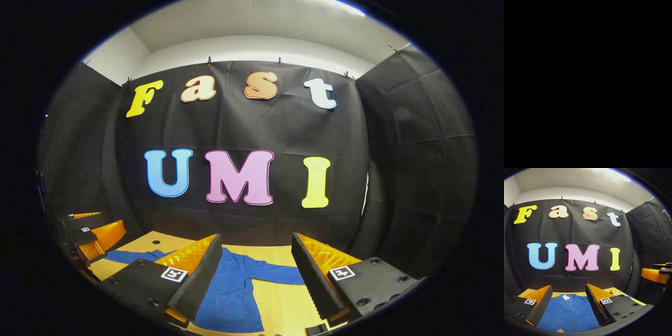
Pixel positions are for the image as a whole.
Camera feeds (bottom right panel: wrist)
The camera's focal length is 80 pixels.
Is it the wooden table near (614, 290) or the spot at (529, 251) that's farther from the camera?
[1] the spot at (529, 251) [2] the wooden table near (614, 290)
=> [2] the wooden table near (614, 290)
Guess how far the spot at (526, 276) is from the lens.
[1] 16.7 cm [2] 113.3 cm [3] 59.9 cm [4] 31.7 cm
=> [3] 59.9 cm
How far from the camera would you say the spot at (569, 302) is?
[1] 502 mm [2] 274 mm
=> [1] 502 mm
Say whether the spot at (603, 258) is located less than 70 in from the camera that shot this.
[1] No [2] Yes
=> [2] Yes
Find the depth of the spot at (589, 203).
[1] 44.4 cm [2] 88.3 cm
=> [2] 88.3 cm
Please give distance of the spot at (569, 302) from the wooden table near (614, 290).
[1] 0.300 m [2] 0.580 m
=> [2] 0.580 m
